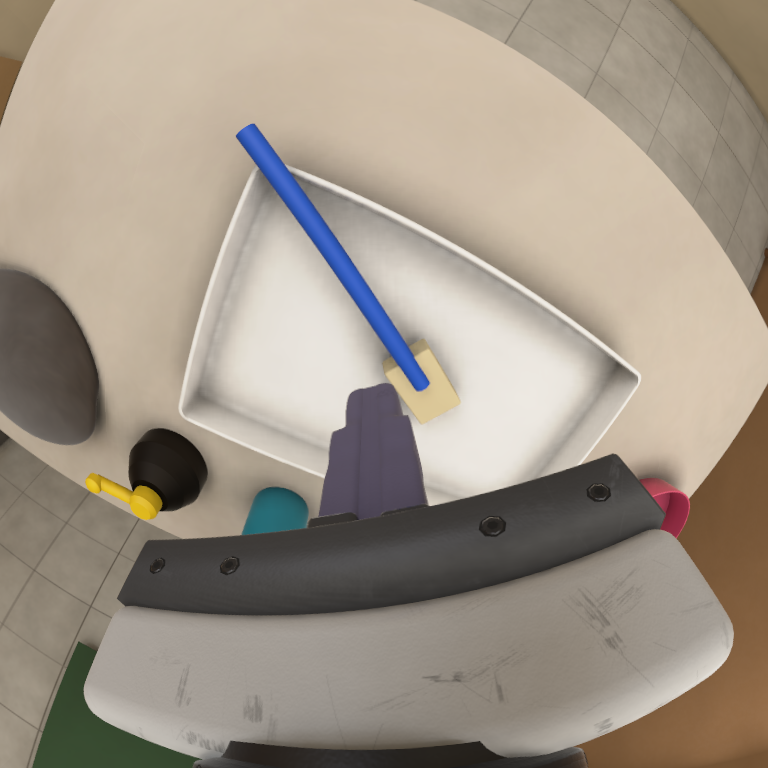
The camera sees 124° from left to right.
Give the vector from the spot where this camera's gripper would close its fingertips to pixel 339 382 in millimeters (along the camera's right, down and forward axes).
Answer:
(-39, -11, 184)

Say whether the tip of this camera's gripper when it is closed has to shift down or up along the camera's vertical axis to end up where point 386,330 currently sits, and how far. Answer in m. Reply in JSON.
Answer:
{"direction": "up", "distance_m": 0.051}

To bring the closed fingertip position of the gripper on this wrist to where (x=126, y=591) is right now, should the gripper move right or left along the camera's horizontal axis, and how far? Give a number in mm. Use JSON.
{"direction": "left", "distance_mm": 53}

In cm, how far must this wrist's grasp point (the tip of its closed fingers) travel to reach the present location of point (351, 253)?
18.0

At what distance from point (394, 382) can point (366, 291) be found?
86mm

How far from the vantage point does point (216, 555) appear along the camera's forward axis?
0.062m

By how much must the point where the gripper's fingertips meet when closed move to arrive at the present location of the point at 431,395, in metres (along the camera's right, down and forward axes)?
(0.046, 0.001, 0.164)

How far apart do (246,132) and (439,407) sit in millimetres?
276

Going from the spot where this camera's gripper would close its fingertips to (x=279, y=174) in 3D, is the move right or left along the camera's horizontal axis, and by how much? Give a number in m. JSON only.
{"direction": "left", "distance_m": 0.067}

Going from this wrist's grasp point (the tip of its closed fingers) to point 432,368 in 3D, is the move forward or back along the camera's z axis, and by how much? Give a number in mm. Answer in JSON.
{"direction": "forward", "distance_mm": 149}

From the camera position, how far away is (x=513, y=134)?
0.797ft

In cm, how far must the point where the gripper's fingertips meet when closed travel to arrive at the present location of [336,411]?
20.3

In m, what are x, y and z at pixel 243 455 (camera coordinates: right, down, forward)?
(-0.160, 0.081, 0.378)

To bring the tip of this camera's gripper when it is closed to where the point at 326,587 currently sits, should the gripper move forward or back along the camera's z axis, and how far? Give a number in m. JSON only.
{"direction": "back", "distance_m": 0.101}

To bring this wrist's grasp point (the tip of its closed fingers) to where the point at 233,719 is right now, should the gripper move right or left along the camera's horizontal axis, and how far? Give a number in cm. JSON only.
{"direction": "left", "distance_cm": 1.7}

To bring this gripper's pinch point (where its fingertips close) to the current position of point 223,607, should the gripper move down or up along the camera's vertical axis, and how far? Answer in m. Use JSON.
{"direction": "down", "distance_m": 0.030}

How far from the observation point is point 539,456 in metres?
0.387

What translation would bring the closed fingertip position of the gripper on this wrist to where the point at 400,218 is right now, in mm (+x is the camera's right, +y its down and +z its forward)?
(15, -127, 80)

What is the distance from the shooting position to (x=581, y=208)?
0.890ft
